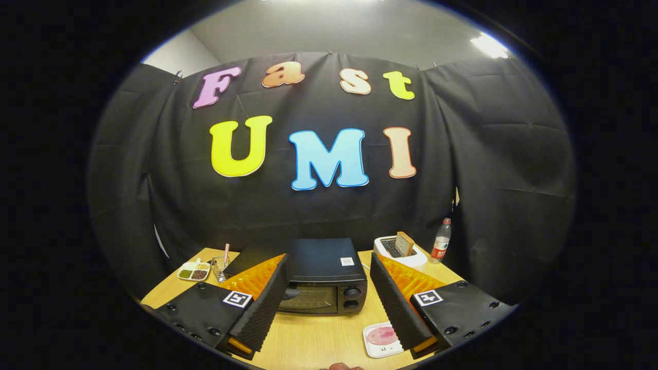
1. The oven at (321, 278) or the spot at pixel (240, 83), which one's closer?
oven at (321, 278)
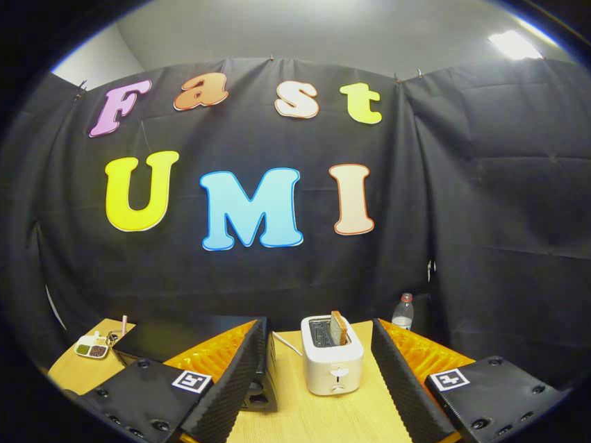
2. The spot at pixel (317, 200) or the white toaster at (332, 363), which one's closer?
white toaster at (332, 363)
